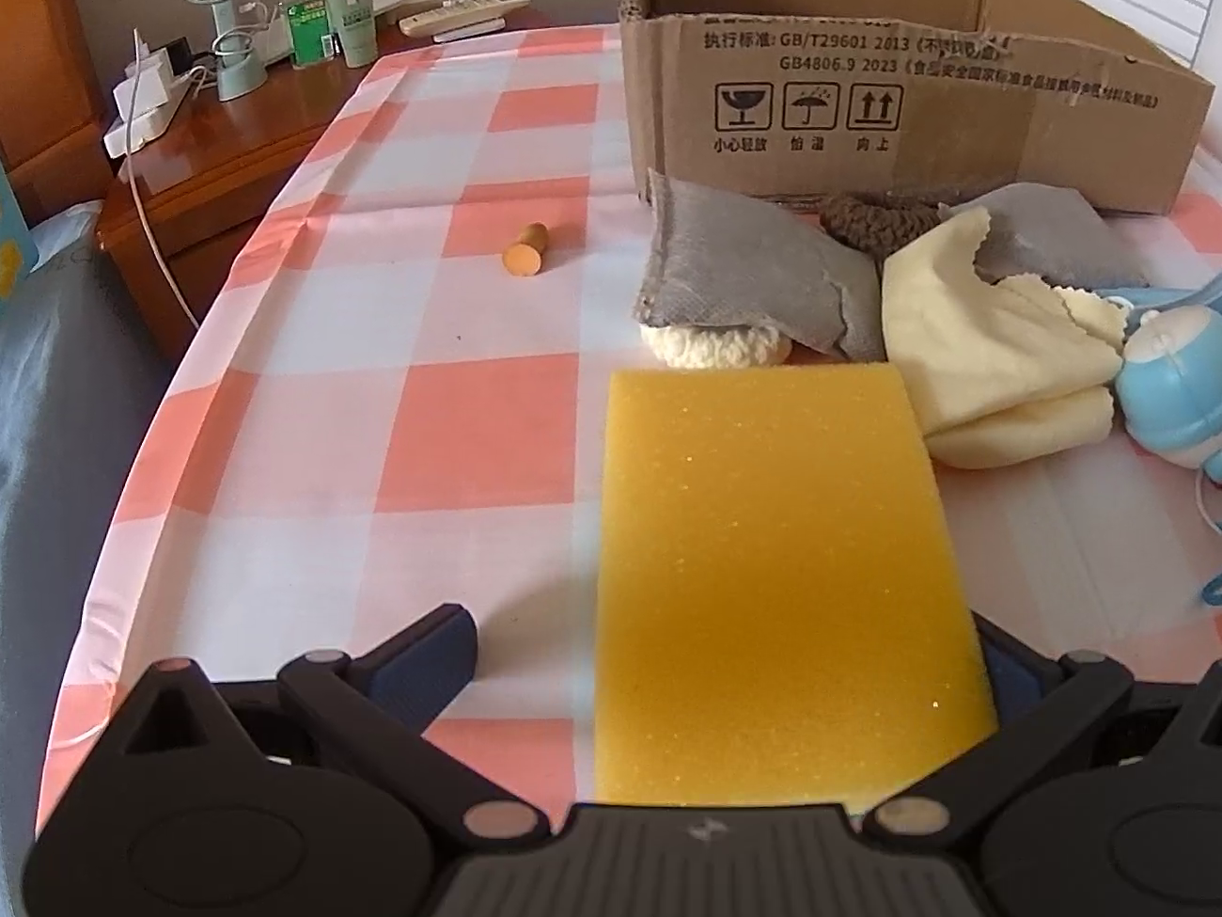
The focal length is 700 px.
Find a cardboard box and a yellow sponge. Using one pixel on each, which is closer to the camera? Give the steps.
Cardboard box: at (790, 68), depth ~ 21.3 cm
Yellow sponge: at (785, 640), depth ~ 11.1 cm
Depths: 11.1 < 21.3
Closer to the camera: yellow sponge
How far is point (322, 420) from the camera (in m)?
0.188
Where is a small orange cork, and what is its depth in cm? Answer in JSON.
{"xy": [524, 259], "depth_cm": 22.9}
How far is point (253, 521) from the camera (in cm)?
16.4
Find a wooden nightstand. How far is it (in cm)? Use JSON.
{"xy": [210, 178], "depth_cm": 42.7}
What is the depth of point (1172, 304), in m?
0.187
